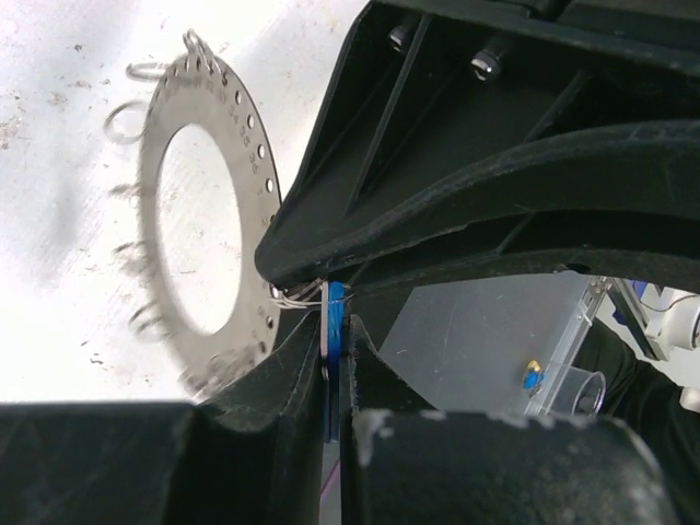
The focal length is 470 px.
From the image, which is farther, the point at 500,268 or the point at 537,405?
the point at 537,405

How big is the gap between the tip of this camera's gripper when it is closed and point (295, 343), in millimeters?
38

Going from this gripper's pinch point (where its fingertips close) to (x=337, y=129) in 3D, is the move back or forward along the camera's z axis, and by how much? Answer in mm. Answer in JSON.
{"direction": "back", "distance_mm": 19}

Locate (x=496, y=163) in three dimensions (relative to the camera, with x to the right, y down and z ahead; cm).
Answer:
(2.6, -1.8, 8.6)

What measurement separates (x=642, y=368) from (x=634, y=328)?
213 millimetres

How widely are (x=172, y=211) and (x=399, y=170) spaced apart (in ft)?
0.855

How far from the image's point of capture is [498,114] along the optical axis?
0.101 meters

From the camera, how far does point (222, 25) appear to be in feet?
1.075

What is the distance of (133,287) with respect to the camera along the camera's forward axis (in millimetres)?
330

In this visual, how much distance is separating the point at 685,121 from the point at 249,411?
7.6cm

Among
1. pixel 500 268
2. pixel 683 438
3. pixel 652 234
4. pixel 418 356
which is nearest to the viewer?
pixel 652 234

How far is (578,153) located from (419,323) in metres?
0.464

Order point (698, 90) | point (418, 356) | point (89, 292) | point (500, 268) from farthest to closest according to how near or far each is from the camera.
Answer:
point (418, 356) > point (89, 292) > point (500, 268) > point (698, 90)

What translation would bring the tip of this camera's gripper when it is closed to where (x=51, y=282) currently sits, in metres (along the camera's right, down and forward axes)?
(-0.184, -0.006, 0.148)

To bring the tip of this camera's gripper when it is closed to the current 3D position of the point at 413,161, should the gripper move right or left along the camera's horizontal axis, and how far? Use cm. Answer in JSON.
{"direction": "right", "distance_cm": 2.0}

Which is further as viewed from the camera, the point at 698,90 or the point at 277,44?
the point at 277,44

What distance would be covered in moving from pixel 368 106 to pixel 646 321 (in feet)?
3.260

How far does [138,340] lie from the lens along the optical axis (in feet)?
1.113

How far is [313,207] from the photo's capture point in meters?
0.130

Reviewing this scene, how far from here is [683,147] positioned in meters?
0.065

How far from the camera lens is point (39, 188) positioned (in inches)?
11.14

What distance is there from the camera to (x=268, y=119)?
1.197 feet

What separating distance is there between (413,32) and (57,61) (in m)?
0.252

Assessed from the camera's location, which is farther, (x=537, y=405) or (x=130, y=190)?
(x=537, y=405)

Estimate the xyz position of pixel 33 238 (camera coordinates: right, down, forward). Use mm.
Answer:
(-193, -14, 286)

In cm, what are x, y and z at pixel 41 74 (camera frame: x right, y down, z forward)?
(-17.8, -10.8, 27.1)

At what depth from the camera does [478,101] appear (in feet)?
0.347
